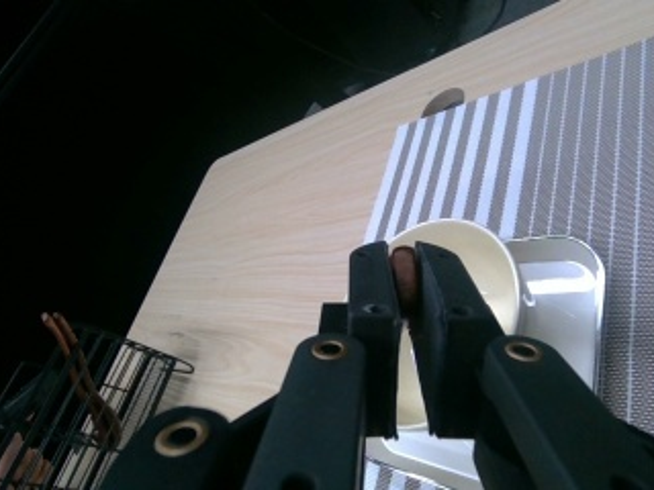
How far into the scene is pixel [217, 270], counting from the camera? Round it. Around 62 centimetres
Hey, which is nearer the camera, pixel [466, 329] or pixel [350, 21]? Pixel [466, 329]
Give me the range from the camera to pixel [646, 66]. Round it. Around 29 centimetres
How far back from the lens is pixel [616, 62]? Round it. Around 31 centimetres
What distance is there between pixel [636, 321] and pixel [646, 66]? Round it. Around 18 centimetres
